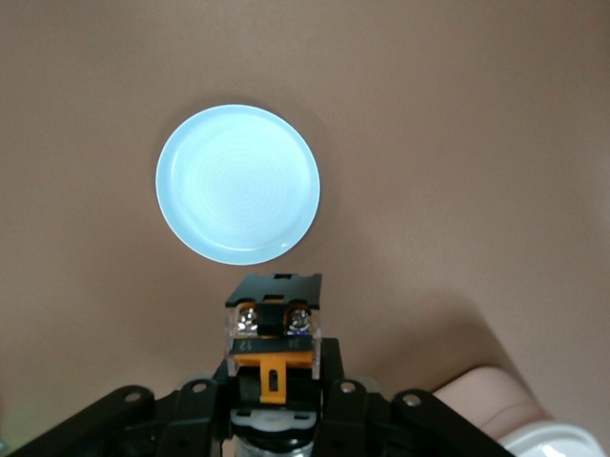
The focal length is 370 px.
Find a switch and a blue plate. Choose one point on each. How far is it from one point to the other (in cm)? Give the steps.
Switch: at (274, 335), depth ≈ 11.8 cm
Blue plate: at (239, 184), depth ≈ 43.7 cm
Offset in the image plane ≈ 11.4 cm
Depth offset = 43.7 - 11.8 = 31.9 cm
Straight-line distance = √(offset in the image plane² + depth offset²) = √(11.4² + 31.9²) = 33.9 cm
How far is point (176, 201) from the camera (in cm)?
43.5
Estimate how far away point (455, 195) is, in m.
0.461
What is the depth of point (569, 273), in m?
0.506
